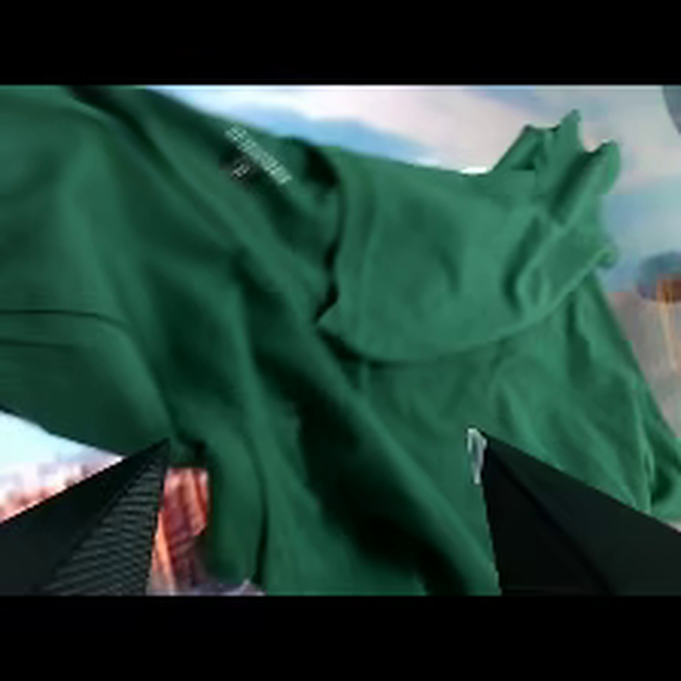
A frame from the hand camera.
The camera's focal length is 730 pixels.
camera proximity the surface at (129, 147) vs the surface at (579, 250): surface at (129, 147)
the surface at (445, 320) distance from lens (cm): 42.9
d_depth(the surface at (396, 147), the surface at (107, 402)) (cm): 15.7
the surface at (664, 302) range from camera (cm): 68.1
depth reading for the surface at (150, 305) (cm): 31.8
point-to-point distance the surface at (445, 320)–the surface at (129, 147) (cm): 20.4
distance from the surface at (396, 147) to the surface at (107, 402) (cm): 25.3
